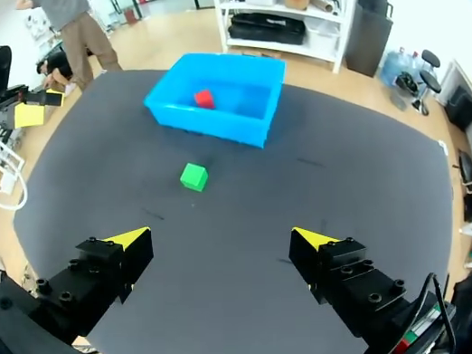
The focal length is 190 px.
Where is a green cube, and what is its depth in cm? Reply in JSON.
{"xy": [194, 176], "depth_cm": 28.2}
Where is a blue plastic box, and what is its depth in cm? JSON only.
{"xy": [244, 84], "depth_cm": 39.2}
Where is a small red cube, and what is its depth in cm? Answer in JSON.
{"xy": [204, 99], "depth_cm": 34.8}
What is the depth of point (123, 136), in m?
0.38
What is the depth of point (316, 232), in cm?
24.6
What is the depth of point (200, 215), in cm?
28.1
